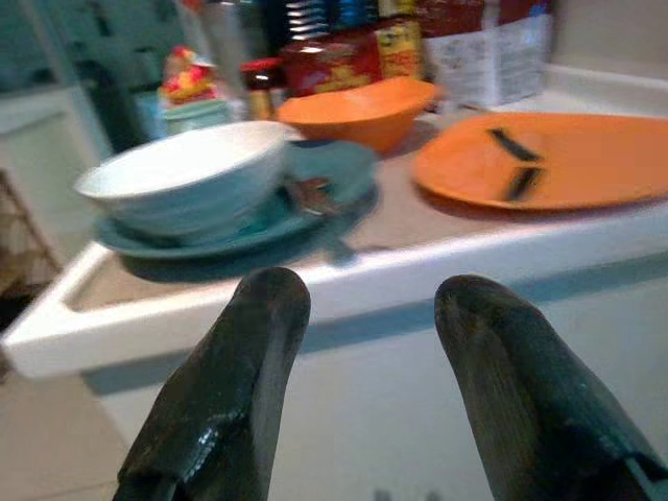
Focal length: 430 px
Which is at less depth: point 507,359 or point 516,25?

Looks like point 507,359.

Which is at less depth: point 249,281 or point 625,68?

Looks like point 249,281.

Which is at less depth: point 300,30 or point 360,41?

Looks like point 360,41.

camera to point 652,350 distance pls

Point 652,350 sits about 36.0 centimetres away.

